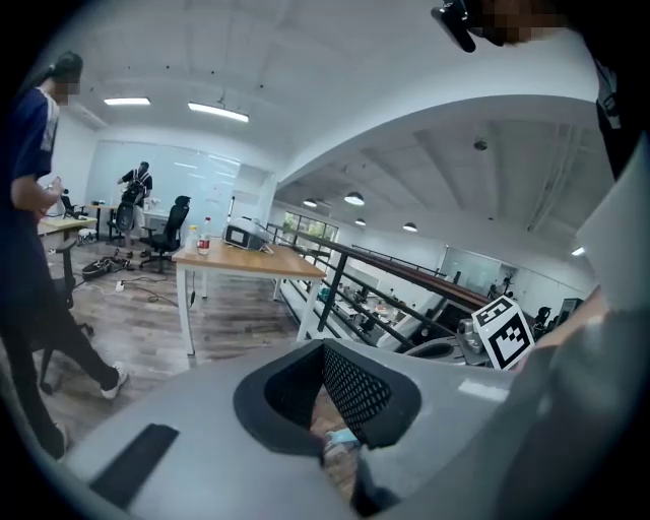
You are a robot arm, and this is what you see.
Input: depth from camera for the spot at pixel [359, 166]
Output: approximately 13.8 ft
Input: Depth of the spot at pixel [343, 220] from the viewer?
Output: approximately 25.3 ft
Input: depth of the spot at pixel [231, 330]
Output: approximately 4.1 ft
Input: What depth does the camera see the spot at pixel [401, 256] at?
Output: approximately 21.8 ft
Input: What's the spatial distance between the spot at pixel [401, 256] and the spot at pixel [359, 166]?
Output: approximately 14.5 ft
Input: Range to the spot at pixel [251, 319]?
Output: approximately 5.0 ft
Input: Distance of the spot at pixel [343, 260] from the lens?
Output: approximately 4.6 ft
